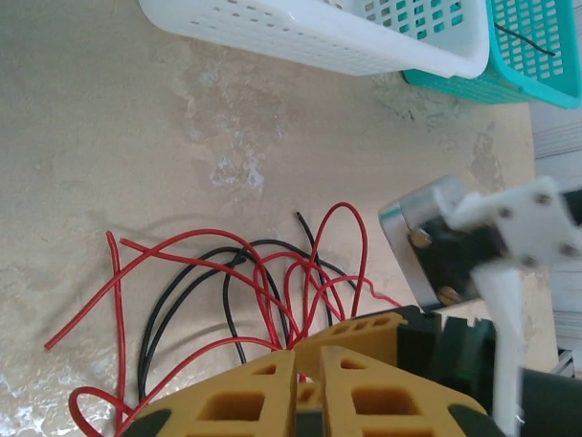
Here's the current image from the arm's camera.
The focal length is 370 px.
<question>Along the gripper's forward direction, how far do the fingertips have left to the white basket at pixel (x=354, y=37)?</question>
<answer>Around 13.6 cm forward.</answer>
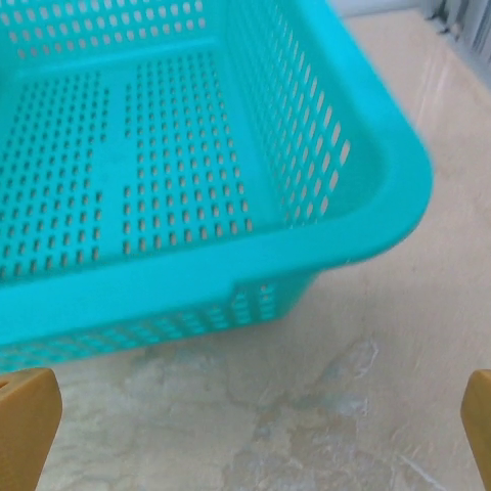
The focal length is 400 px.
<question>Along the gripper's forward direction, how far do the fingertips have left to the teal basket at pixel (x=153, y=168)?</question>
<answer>Around 19.9 cm forward.</answer>
